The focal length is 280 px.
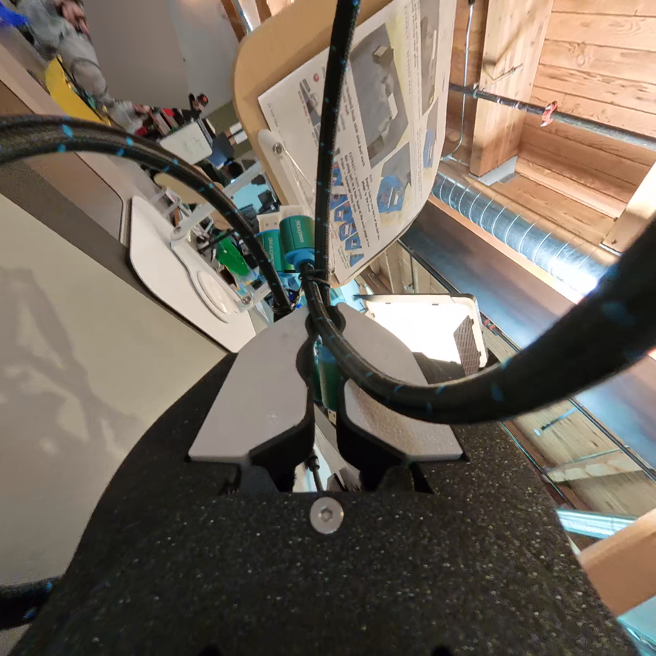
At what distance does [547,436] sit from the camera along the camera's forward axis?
14.946ft

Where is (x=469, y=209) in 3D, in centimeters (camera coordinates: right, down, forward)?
(110.5, -92.9, 215.3)

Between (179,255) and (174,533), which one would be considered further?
(179,255)

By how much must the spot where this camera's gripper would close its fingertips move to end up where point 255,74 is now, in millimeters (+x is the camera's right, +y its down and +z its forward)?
(-67, -224, 110)

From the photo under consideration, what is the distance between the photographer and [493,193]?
2.039 meters

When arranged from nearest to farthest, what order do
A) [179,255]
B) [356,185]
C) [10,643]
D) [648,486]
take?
[10,643] → [179,255] → [356,185] → [648,486]

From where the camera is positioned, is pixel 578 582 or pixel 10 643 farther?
pixel 10 643

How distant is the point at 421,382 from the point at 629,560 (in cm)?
202.5

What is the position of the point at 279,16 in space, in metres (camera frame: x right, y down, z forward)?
(-0.043, -0.274, 0.243)

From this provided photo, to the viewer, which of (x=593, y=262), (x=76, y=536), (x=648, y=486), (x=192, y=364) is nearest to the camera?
(x=76, y=536)

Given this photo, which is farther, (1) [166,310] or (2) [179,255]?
(2) [179,255]

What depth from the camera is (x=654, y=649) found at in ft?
9.188

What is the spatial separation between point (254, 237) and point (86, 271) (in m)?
0.133

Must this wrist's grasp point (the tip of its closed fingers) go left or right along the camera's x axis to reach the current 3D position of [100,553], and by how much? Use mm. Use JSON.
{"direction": "left", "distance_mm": 39}

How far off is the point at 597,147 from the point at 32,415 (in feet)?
9.718

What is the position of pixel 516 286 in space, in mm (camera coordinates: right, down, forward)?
(1610, -355, 2351)

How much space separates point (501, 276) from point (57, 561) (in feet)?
9.572

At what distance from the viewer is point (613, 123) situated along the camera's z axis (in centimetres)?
176.2

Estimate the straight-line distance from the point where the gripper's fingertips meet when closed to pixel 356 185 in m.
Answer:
0.310

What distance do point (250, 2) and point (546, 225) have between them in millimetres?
5733

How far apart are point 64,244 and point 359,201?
343 mm

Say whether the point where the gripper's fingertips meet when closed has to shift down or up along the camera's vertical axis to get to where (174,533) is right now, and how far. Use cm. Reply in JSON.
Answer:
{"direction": "down", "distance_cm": 4.5}

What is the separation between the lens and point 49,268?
14.9 cm

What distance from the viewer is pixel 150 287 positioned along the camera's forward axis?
226 millimetres

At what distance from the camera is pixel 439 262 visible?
2600 mm

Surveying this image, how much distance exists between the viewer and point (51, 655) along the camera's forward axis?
0.120 feet

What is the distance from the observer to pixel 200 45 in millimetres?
4691
